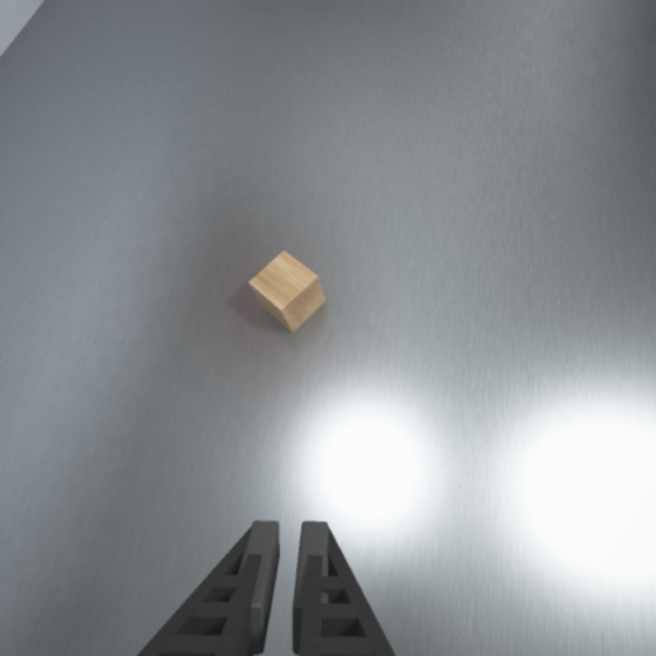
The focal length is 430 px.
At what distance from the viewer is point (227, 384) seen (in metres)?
0.332

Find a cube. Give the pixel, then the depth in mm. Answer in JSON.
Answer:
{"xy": [288, 291], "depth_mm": 316}

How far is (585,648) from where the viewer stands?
231 mm

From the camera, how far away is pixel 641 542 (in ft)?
0.812

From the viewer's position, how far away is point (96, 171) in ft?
1.542

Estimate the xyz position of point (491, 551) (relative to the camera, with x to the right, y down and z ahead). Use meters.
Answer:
(0.097, 0.133, 0.257)

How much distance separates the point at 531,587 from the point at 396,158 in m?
0.353

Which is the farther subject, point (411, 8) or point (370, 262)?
point (411, 8)

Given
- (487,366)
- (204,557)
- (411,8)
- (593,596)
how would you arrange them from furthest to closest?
(411,8), (487,366), (204,557), (593,596)

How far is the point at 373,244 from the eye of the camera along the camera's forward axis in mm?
370

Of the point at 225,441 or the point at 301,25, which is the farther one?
the point at 301,25

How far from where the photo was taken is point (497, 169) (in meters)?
0.385

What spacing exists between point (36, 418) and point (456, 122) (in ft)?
1.494

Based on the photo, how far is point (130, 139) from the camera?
485 millimetres

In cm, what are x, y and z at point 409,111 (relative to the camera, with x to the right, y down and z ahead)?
(8.2, -21.8, 43.5)

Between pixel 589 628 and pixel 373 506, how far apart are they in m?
0.130

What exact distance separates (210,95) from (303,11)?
0.176 metres

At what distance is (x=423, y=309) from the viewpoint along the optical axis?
33.5 cm
